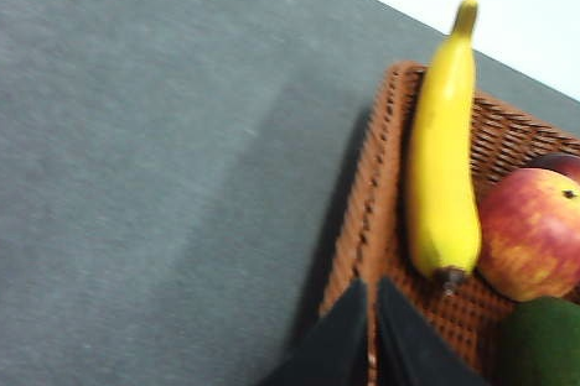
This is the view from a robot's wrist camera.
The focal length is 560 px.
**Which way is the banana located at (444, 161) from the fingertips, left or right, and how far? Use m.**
right: 0.041 m

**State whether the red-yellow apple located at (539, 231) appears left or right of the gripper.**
right

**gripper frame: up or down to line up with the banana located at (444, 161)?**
down

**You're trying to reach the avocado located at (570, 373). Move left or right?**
right

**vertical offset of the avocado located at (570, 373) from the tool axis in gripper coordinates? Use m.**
down: 0.090 m

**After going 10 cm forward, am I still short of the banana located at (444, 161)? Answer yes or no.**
yes

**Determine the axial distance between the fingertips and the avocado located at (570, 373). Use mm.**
79 mm

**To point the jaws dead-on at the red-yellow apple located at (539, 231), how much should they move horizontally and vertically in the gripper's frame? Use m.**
right: 0.087 m; down: 0.068 m

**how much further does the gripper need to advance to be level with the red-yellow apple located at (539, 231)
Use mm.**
160 mm

